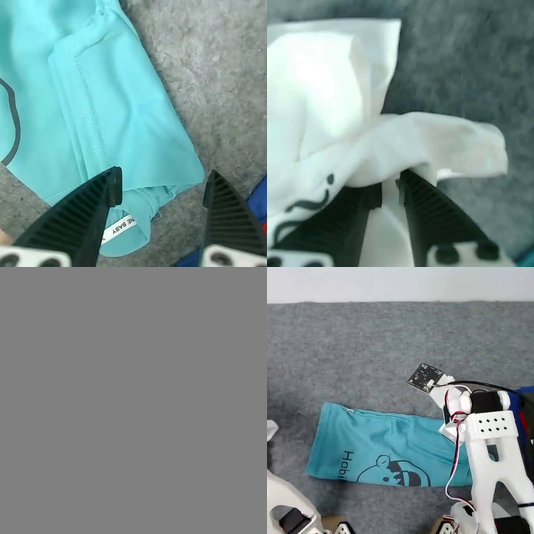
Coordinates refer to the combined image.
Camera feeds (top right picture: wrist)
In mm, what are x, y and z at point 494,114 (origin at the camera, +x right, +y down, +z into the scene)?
(44, -9, 121)

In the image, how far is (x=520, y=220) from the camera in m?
0.16

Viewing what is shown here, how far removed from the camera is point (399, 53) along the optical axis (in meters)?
0.10

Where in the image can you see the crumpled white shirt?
(317, 94)

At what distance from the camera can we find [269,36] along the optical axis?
9.8cm

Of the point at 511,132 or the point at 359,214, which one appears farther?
the point at 511,132

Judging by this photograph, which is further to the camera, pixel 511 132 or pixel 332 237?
pixel 511 132

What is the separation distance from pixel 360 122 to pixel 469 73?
5.2 cm

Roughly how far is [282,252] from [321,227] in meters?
0.02

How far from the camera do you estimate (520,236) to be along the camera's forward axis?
0.17 meters

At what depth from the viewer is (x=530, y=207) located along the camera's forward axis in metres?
0.15

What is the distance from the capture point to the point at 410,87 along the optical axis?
112mm

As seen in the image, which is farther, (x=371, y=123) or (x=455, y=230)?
(x=371, y=123)

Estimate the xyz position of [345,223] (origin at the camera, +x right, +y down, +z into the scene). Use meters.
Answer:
(-0.020, 0.033, 0.092)

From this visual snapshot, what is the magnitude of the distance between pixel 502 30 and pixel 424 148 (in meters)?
0.06

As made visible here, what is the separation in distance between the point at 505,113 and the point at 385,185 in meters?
0.07

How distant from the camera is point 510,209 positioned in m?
0.15

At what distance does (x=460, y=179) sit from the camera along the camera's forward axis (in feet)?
0.45
